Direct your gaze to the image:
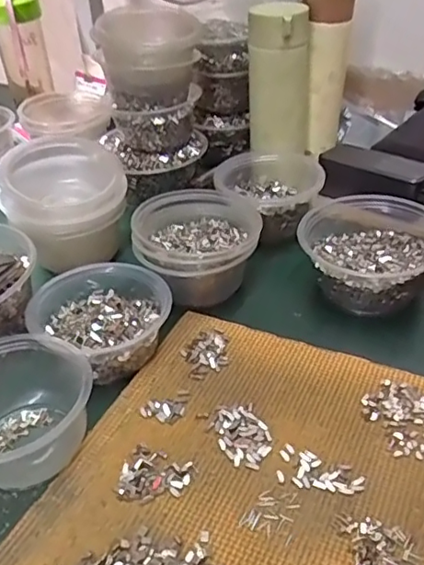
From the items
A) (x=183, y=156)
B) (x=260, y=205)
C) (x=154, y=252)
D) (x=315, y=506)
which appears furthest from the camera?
(x=183, y=156)

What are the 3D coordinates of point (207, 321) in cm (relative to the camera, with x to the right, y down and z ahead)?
(-0.4, 3.5, 51.5)

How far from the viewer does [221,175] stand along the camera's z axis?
631 mm

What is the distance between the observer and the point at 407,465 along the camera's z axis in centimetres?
37.7

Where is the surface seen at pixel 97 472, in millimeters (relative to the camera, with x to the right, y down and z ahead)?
(-80, 133, 392)

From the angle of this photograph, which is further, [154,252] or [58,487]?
[154,252]

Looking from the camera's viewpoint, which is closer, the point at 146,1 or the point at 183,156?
the point at 183,156

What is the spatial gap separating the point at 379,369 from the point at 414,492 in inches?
4.37

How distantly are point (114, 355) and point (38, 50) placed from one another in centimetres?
58.9

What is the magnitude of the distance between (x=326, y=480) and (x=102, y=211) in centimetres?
33.6

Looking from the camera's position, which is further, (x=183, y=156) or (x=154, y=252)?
(x=183, y=156)

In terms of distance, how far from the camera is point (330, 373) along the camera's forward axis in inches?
17.81

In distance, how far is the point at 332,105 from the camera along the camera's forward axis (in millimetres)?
703

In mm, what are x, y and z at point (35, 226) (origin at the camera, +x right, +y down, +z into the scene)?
(-166, -52, 552)

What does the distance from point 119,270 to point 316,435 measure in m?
0.223

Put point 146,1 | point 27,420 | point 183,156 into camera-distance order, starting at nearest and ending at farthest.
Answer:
point 27,420 → point 183,156 → point 146,1

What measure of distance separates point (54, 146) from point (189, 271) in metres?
0.200

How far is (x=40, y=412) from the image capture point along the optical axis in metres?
0.447

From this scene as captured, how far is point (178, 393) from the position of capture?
17.61 inches

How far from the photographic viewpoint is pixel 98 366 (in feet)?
1.475

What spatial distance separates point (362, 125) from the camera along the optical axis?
76.7 cm

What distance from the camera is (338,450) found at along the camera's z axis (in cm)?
39.2

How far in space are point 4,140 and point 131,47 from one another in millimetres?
281
